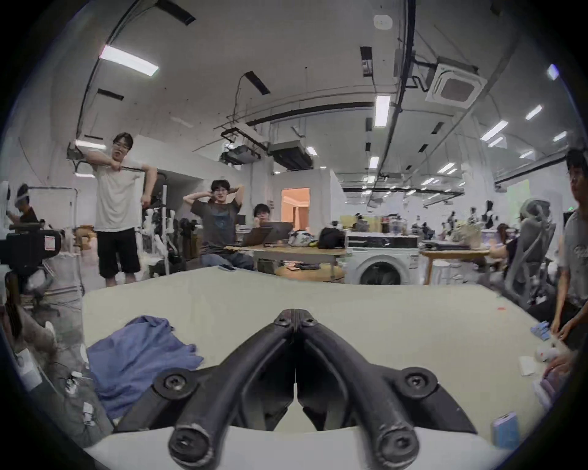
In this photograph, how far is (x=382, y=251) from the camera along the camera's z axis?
1194 mm

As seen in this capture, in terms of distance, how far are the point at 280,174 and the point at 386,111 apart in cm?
461.2

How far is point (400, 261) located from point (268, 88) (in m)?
5.887

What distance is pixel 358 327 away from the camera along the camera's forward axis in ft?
1.692

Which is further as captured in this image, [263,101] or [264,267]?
[263,101]

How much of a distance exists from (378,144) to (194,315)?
9.311 meters

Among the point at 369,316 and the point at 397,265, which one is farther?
the point at 397,265

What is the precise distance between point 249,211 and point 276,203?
1.104 metres

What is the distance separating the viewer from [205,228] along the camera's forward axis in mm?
1663

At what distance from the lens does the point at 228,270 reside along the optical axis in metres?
1.254

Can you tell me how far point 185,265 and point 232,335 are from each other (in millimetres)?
2828

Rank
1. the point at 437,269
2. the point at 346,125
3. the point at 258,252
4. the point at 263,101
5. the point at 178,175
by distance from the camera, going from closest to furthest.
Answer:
the point at 258,252 → the point at 437,269 → the point at 178,175 → the point at 263,101 → the point at 346,125

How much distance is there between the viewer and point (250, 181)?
20.992 feet

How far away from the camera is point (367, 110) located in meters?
4.959

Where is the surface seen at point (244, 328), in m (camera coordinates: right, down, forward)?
(-0.162, 0.309, 0.509)

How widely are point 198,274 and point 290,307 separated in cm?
75.1

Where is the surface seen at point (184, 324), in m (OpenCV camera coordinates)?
(-0.375, 0.307, 0.469)

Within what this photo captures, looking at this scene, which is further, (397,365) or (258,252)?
(258,252)

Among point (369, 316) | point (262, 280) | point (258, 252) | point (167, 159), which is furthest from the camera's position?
point (167, 159)

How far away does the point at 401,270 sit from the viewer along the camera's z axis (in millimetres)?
1155

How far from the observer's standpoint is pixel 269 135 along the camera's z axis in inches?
228.39

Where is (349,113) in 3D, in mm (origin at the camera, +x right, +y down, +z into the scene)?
(2101, -4590, 5278)

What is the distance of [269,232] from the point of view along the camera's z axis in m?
1.649
